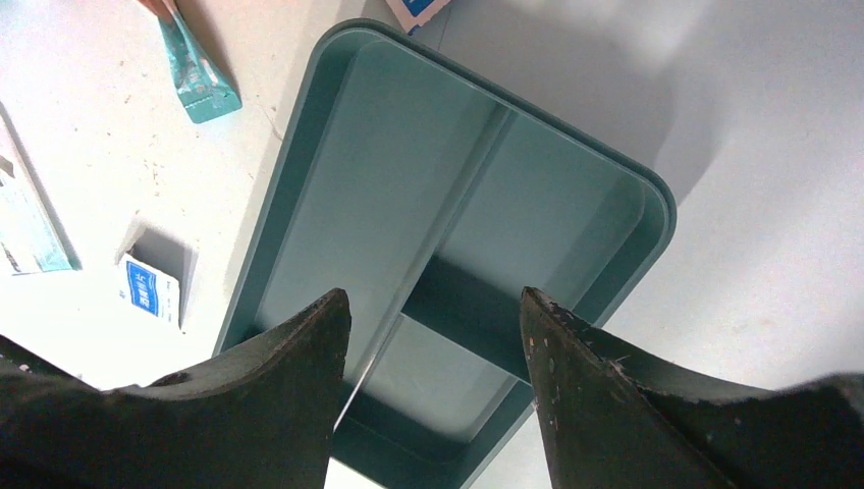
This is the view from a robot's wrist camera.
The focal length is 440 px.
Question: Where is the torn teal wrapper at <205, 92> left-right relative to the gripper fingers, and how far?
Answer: 4.3 inches left

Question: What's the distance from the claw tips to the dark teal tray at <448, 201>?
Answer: 2.7 inches

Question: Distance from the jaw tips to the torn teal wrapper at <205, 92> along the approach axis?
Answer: 4.2 inches

